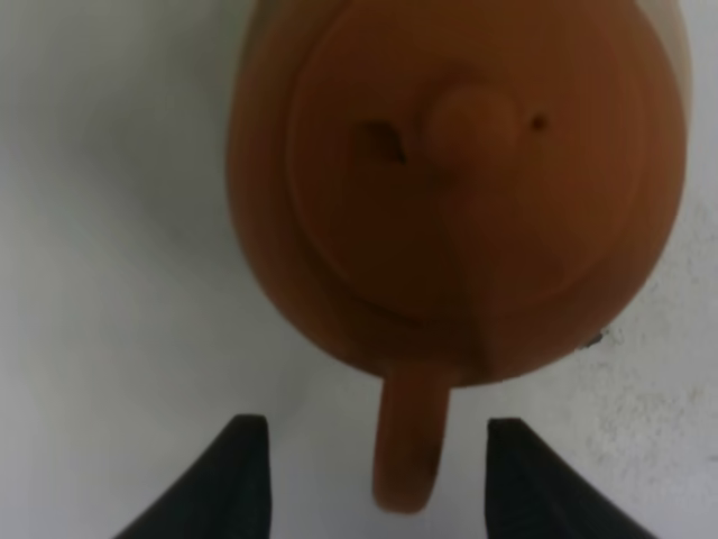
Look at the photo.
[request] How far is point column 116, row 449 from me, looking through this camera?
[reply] 201 mm.
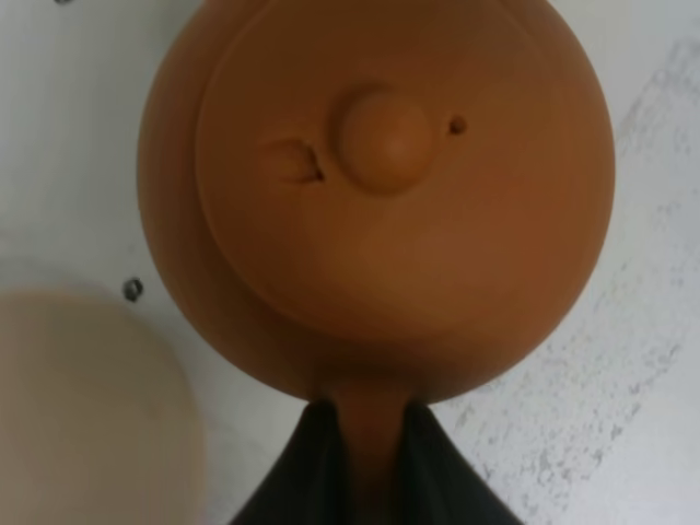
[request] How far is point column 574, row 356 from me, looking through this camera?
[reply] 216 mm.
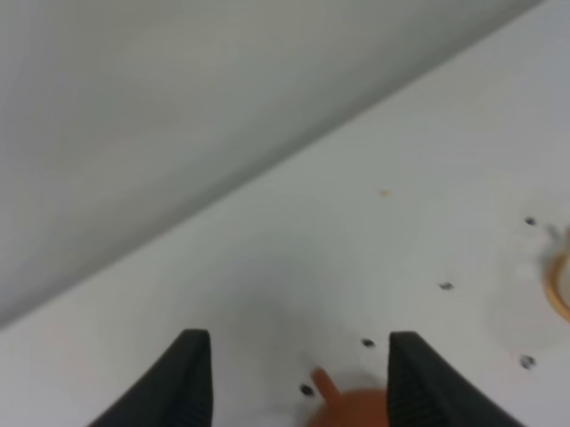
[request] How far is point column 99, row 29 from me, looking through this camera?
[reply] 385 mm.
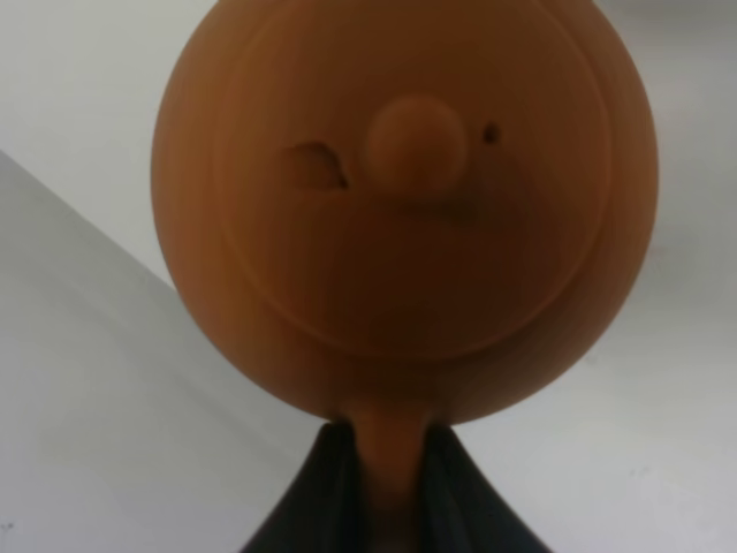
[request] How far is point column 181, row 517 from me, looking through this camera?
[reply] 342 mm.
